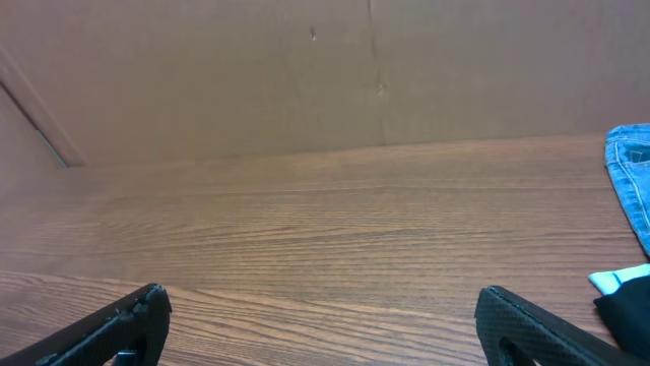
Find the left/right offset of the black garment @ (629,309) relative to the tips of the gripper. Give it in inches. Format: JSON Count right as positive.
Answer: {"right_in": 9}
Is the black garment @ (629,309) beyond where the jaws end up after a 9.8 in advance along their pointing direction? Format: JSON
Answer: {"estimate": false}
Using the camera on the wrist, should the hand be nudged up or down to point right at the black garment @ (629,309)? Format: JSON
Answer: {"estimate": "down"}
